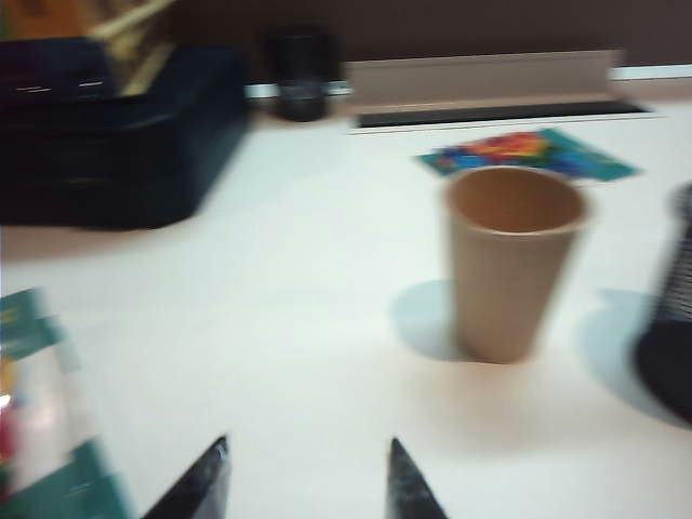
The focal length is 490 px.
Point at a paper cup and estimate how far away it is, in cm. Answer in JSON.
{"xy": [510, 260], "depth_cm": 23.0}
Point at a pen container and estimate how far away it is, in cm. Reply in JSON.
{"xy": [671, 323], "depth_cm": 24.4}
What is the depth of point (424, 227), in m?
0.40
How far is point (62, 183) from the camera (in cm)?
38.7
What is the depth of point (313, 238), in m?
0.39
